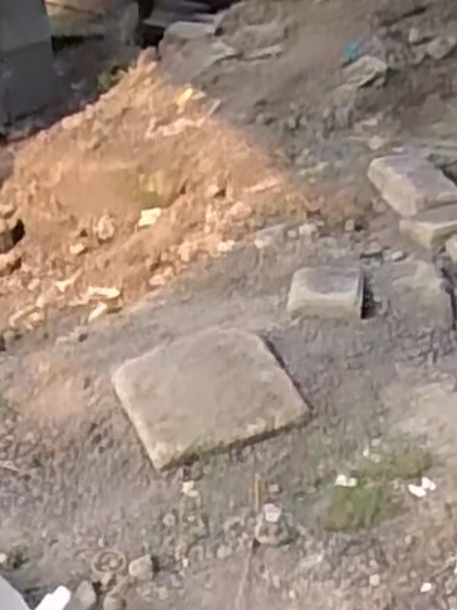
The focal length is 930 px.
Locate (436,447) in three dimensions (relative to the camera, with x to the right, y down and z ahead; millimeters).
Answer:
(243, 166, 1075)

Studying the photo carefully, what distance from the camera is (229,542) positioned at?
979 mm

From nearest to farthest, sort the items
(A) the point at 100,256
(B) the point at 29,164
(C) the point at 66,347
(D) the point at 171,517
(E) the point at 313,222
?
1. (D) the point at 171,517
2. (C) the point at 66,347
3. (E) the point at 313,222
4. (A) the point at 100,256
5. (B) the point at 29,164

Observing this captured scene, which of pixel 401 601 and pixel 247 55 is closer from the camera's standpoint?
pixel 401 601

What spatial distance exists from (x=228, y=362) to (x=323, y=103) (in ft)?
3.483

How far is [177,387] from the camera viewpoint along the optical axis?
1121 millimetres

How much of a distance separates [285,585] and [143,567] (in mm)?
148

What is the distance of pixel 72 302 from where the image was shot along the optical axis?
71.17 inches

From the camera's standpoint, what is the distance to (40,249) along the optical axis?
6.611ft

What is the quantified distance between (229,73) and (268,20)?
0.335 m

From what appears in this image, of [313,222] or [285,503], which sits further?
[313,222]

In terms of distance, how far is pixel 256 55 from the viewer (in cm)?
229.4

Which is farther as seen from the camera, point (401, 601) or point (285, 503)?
point (285, 503)

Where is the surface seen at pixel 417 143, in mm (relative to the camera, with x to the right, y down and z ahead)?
(384, -325, 1937)

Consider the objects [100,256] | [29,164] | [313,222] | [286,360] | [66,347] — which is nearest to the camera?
[286,360]

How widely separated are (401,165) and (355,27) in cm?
74.3

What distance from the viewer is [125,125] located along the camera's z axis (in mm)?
1966

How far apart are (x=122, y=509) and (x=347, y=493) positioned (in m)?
0.251

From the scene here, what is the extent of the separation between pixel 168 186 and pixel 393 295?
66.0 cm

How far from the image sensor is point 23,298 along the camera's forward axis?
1.861m

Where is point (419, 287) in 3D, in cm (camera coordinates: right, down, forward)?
(27.9, -2.3, 137.3)

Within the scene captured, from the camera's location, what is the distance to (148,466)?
1.060 m

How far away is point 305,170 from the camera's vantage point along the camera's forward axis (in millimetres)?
1867
